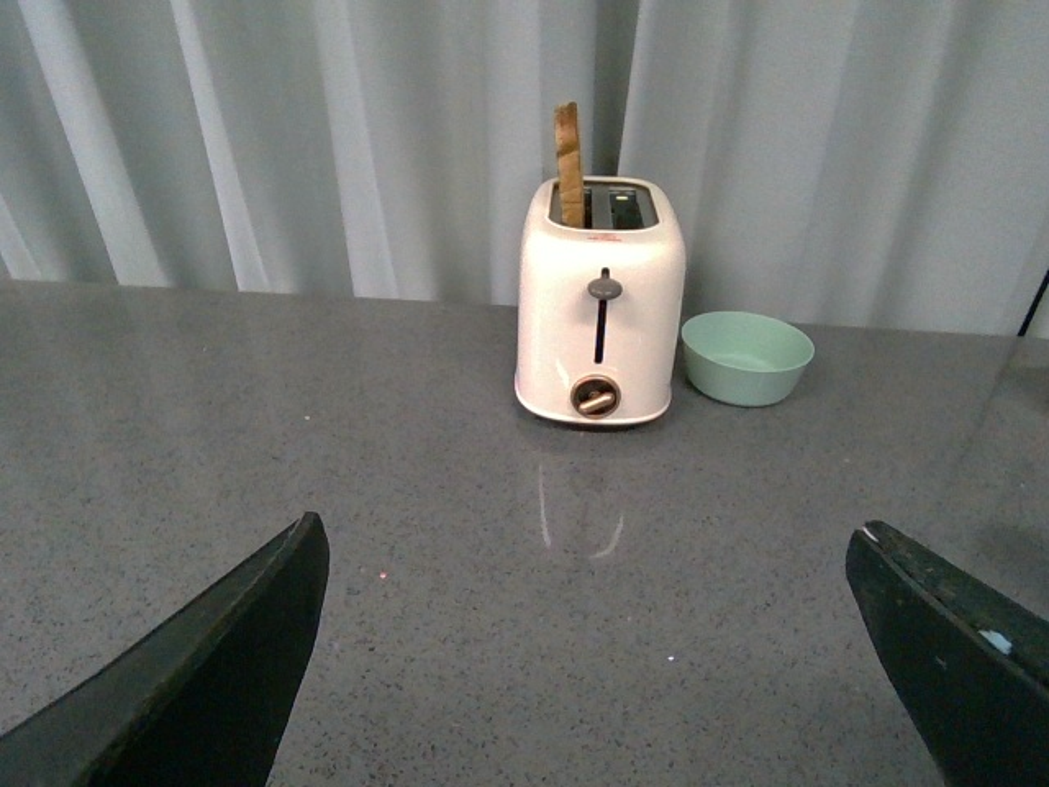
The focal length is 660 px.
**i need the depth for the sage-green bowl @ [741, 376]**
Depth: 56.9 centimetres.

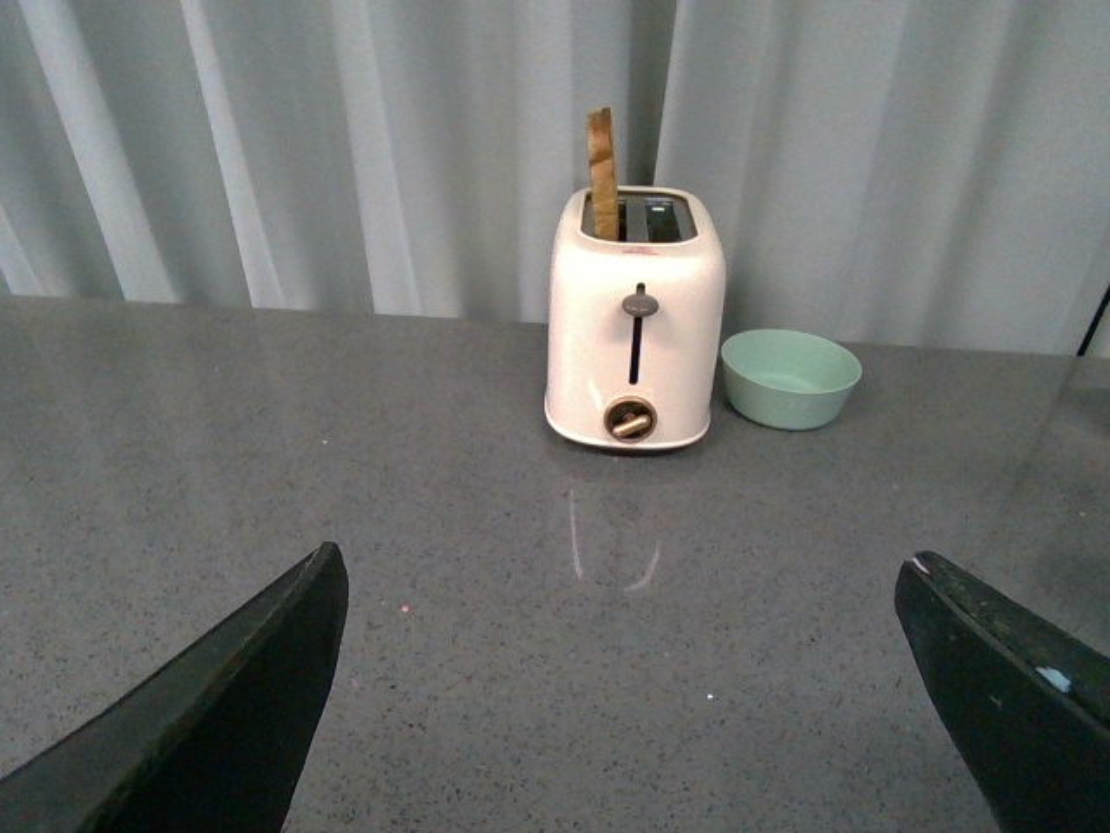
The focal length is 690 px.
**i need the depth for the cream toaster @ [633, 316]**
Depth: 48.0 centimetres.

